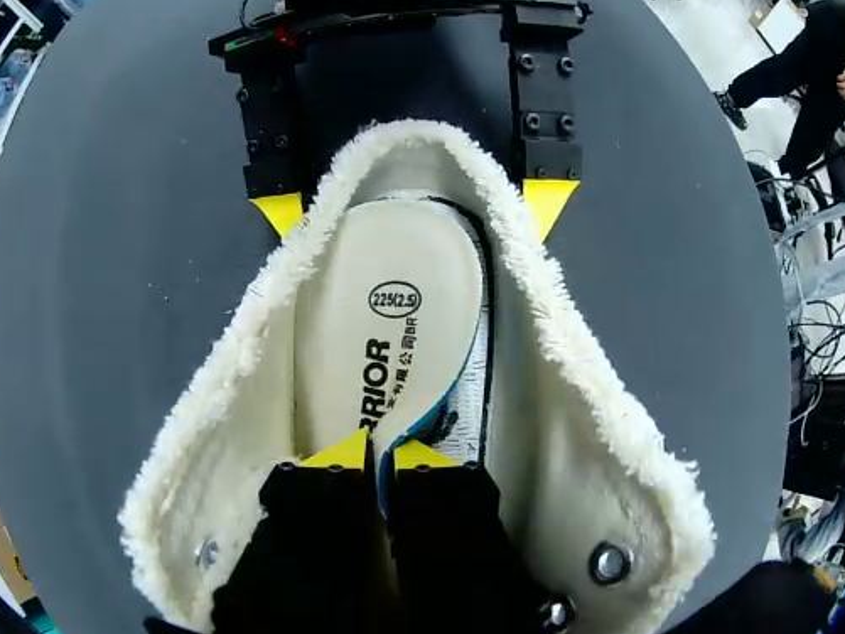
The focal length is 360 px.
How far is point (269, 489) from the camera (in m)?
0.07
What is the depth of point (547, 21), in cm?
7.4
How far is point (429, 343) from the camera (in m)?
0.10
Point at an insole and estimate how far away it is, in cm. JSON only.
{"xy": [387, 311], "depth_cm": 10.6}
